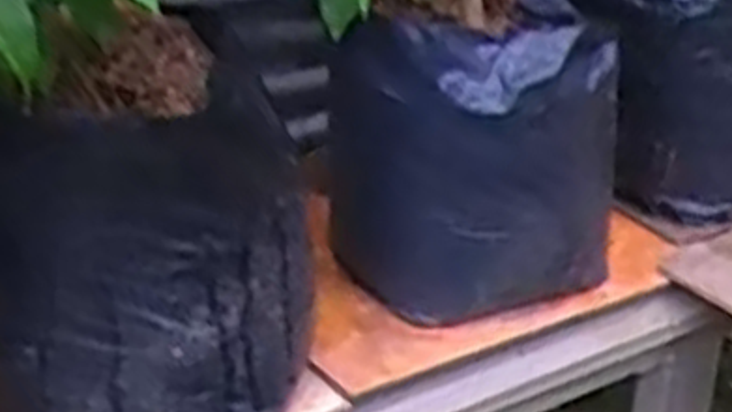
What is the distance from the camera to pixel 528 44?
930mm

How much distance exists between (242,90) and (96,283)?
0.145 meters

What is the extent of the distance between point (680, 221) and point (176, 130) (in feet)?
1.845

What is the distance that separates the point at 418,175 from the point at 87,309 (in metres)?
0.276

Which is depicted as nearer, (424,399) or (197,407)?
(197,407)

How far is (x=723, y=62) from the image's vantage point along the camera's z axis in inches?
44.02

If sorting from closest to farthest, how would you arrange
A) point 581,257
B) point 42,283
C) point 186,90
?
point 42,283
point 186,90
point 581,257

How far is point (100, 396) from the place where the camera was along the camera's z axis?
85.2cm

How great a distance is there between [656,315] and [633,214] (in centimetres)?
14.6

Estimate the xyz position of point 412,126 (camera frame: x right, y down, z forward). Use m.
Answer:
(0.035, -0.057, 0.956)

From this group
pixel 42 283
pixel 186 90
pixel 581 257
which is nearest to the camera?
pixel 42 283

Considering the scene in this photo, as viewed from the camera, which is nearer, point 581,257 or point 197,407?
point 197,407

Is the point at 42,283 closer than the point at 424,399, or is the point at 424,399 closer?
the point at 42,283

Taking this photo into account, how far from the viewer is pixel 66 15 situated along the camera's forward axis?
857mm

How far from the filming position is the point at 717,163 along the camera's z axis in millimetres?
1148

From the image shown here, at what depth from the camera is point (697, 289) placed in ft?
3.460

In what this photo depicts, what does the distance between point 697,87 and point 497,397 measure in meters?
0.342

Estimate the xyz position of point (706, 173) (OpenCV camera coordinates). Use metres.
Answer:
(0.307, -0.031, 1.156)

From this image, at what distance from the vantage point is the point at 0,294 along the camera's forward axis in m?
0.895

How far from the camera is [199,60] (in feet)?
3.105

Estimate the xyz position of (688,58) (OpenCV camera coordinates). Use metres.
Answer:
(0.281, -0.130, 1.126)

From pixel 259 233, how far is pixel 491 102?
0.203 meters

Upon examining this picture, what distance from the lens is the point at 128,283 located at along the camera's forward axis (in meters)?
0.807
